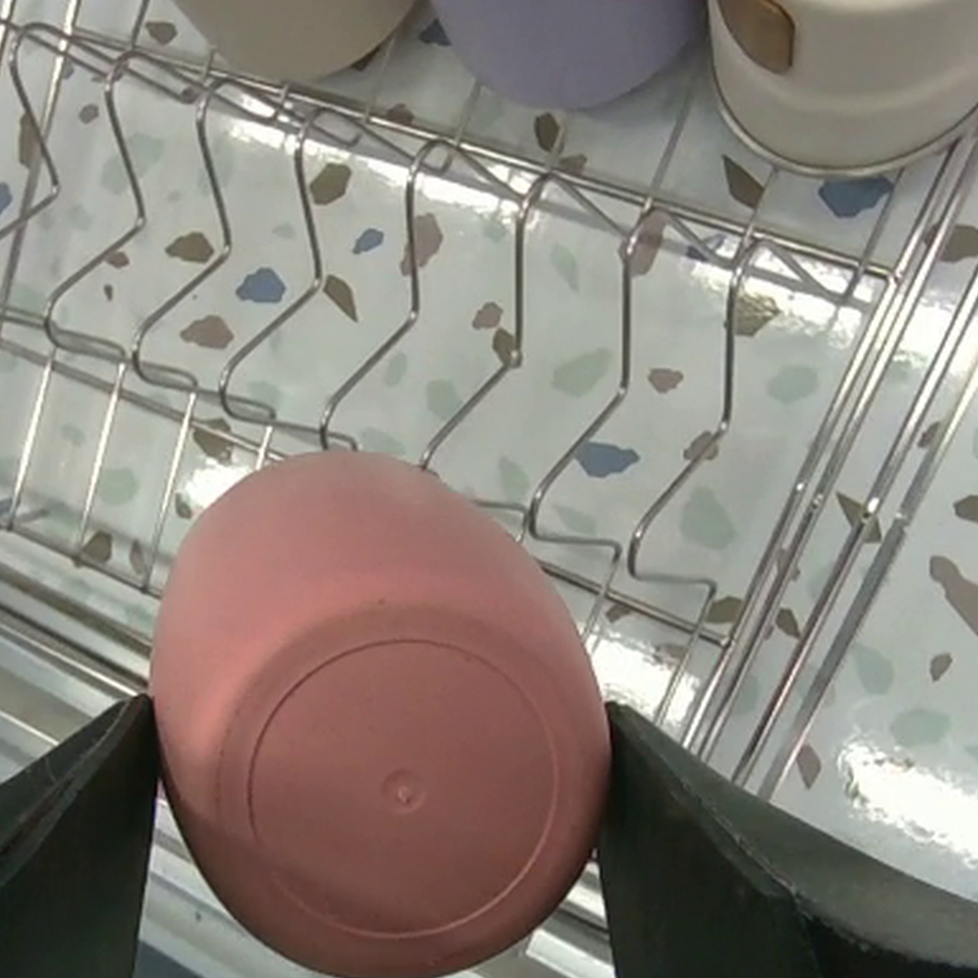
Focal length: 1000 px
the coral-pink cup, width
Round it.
The coral-pink cup is roughly 0.05 m across.
